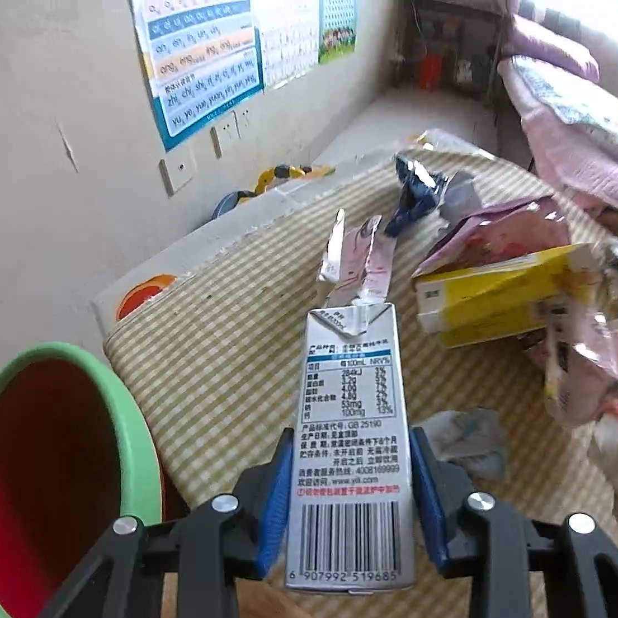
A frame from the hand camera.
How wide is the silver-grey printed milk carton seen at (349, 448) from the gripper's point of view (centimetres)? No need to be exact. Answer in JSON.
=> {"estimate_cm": 4}
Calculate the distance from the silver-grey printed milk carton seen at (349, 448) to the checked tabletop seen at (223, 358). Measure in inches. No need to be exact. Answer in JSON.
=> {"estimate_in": 7}
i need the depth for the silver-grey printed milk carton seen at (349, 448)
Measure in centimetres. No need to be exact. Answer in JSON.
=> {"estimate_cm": 10}
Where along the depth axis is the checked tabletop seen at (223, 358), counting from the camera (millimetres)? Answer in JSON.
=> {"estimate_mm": 238}
